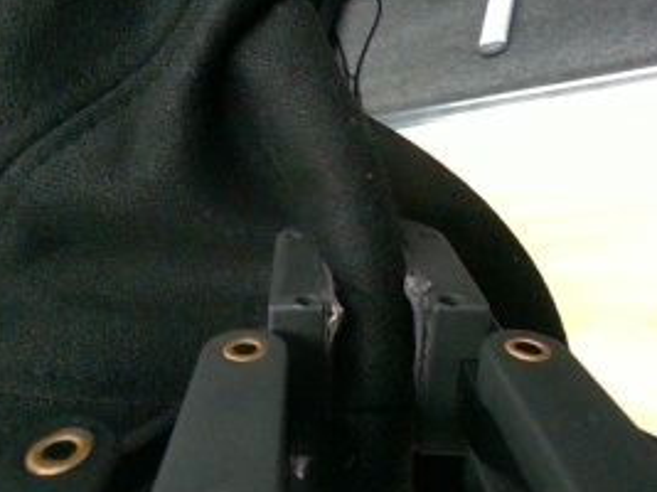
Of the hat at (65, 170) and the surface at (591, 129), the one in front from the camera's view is the hat at (65, 170).
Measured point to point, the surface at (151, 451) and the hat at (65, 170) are 8 cm apart.
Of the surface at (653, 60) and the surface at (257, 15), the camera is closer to the surface at (257, 15).
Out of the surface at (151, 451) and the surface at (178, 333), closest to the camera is the surface at (151, 451).
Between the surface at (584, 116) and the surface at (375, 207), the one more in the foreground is the surface at (375, 207).
